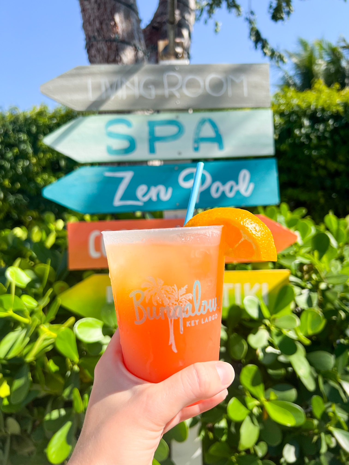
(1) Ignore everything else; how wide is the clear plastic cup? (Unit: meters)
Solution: 0.079 m
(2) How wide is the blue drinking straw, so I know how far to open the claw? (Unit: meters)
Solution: 0.006 m
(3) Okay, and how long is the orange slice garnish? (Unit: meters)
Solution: 0.066 m
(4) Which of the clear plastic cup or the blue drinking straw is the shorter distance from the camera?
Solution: The clear plastic cup
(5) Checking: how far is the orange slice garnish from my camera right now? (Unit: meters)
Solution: 0.333 m
